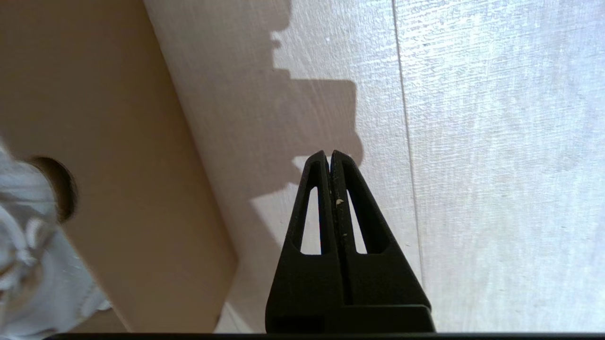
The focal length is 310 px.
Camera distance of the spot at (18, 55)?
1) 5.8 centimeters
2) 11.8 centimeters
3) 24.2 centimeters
2) 11.8 centimeters
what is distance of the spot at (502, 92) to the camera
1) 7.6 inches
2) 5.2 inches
1) 7.6 inches
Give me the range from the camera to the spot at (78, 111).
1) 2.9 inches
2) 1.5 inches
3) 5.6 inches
3) 5.6 inches
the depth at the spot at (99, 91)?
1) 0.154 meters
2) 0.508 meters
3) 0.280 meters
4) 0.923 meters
1) 0.154 meters
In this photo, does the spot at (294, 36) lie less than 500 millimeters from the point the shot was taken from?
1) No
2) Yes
2) Yes
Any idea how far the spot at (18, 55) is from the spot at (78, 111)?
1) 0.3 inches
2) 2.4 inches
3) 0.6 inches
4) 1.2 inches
4) 1.2 inches
